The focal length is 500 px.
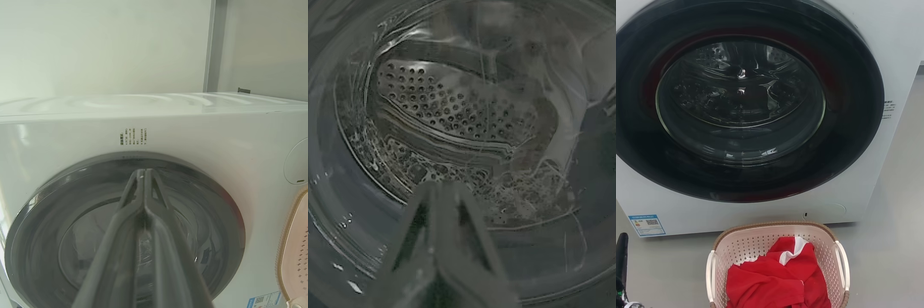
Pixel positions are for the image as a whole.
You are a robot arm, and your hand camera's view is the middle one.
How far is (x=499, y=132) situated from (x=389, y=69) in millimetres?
108

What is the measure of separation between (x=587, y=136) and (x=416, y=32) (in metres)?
0.16

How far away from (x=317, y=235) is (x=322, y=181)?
2.03 inches

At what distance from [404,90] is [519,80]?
0.311 ft

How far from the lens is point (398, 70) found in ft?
1.32

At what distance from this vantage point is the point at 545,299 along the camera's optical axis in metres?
0.47

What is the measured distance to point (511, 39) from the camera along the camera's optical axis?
37.2 cm

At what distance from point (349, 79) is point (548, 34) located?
157 mm

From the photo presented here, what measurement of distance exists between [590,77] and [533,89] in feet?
0.16

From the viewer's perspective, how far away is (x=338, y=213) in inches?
17.90

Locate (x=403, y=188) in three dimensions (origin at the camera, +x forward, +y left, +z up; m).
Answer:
(0.472, 0.056, -0.033)

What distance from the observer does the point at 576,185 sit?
0.43 metres

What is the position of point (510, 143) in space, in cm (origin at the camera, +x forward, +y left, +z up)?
(43.5, -4.2, 0.9)

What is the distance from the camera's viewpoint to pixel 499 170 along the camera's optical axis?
449mm

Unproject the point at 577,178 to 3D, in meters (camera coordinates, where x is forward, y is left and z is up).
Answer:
(0.426, -0.098, -0.022)

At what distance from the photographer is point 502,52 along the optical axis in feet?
1.26

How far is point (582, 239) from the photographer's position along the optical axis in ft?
1.46

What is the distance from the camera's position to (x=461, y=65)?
1.312 ft
